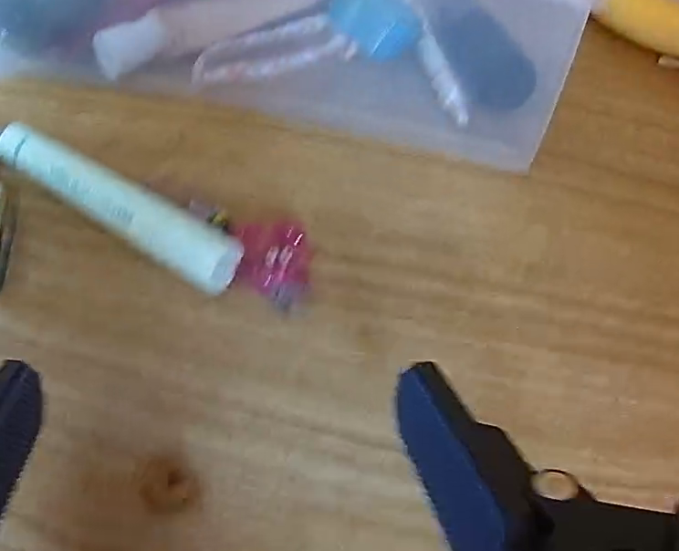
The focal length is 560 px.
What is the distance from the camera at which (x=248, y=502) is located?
125 mm

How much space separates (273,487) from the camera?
12.8cm

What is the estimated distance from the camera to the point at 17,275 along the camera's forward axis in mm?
157

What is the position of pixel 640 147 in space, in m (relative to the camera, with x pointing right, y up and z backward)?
(0.136, 0.052, -0.220)

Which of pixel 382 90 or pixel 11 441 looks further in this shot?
pixel 382 90

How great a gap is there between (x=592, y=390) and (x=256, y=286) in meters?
0.103

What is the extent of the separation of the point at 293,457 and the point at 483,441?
0.059 m

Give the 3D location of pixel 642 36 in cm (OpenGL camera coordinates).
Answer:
(16.8, 11.8, -25.1)

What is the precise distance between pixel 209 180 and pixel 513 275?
0.107 meters

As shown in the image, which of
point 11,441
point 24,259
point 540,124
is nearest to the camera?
point 11,441

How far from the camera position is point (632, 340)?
6.33 inches

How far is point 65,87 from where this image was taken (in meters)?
0.219

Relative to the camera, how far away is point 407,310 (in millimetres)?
162

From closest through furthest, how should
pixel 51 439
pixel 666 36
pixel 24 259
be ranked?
pixel 51 439 < pixel 24 259 < pixel 666 36

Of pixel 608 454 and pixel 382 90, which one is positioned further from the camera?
pixel 382 90

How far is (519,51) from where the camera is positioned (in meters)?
0.162

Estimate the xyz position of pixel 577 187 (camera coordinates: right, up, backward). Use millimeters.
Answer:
(92, 31, -200)

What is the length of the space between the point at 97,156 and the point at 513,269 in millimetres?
153

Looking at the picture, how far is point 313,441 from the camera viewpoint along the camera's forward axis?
0.446ft

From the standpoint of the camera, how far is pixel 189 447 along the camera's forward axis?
131 millimetres

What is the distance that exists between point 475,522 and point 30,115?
225mm
